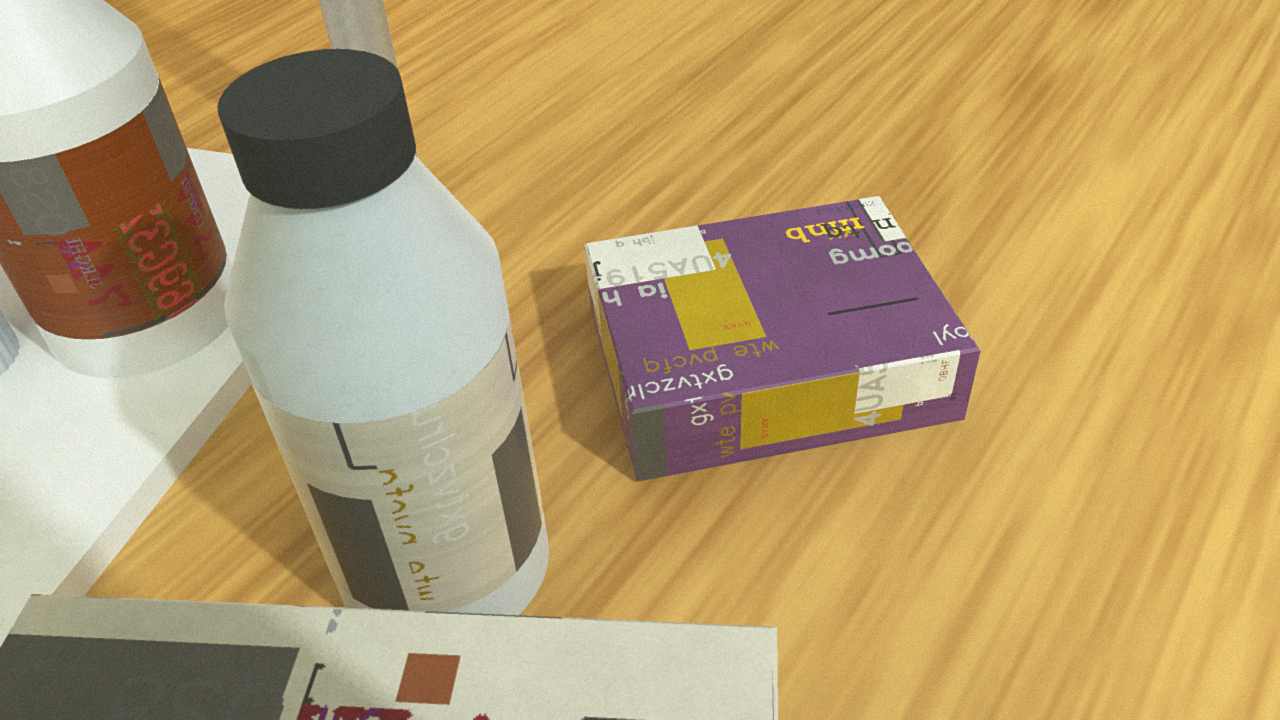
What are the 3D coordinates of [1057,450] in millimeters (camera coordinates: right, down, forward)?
(110, 24, 281)

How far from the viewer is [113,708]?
160 millimetres

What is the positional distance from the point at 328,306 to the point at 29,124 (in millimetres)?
124

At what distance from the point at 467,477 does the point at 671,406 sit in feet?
0.218

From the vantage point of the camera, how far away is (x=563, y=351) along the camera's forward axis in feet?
1.045

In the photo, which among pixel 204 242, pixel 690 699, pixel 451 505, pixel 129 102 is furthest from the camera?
pixel 204 242

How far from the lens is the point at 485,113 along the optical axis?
42.2 cm

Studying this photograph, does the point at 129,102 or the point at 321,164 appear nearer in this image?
the point at 321,164

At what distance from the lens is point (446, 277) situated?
189 millimetres

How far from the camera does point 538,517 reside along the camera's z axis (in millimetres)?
248

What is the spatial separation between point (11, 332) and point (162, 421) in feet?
0.208

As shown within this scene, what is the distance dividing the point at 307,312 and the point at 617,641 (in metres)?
0.076

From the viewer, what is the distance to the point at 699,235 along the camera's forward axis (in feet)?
1.024

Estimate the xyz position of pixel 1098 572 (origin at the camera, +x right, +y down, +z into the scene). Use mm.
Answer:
(109, 50, 253)

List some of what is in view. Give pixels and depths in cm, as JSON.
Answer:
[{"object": "bottle", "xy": [380, 343], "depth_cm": 18.4}]

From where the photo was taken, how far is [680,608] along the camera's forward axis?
9.89 inches

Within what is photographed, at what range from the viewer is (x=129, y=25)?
0.273 metres
